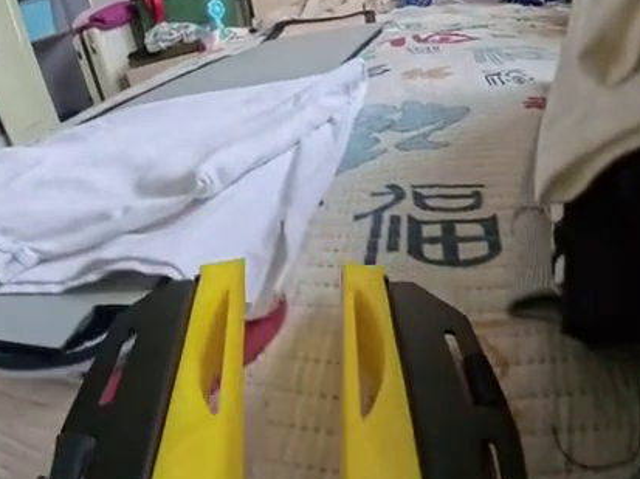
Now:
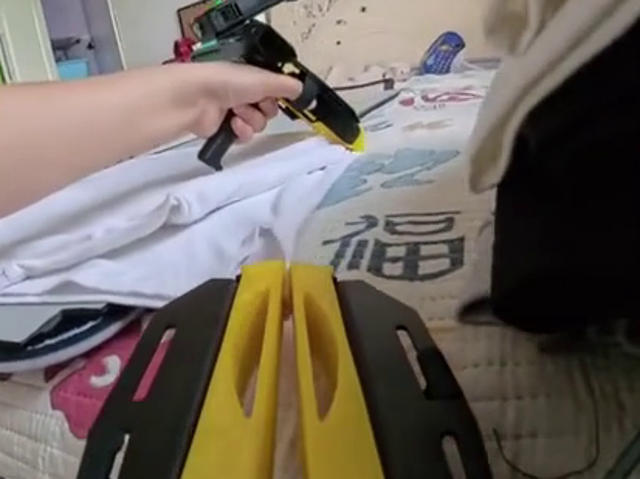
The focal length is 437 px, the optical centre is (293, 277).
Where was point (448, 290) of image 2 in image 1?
[492, 279]
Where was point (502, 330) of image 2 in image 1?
[552, 328]
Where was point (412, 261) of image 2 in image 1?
[450, 243]
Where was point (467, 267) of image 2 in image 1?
[508, 254]
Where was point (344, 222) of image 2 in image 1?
[370, 192]
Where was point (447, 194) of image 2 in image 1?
[466, 161]
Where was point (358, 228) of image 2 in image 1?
[387, 201]
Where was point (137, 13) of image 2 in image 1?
out of view
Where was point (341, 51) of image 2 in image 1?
out of view
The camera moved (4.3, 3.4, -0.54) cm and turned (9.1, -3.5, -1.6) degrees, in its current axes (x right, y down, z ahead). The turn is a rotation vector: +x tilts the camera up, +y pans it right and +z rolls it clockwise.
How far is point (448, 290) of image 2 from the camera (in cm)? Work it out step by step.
Same point in image 1: (492, 279)
Lens distortion: too large to triangulate
Depth ≈ 23.1 cm
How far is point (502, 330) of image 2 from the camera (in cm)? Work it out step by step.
Same point in image 1: (552, 328)
Lens distortion: too large to triangulate
Depth ≈ 19.2 cm
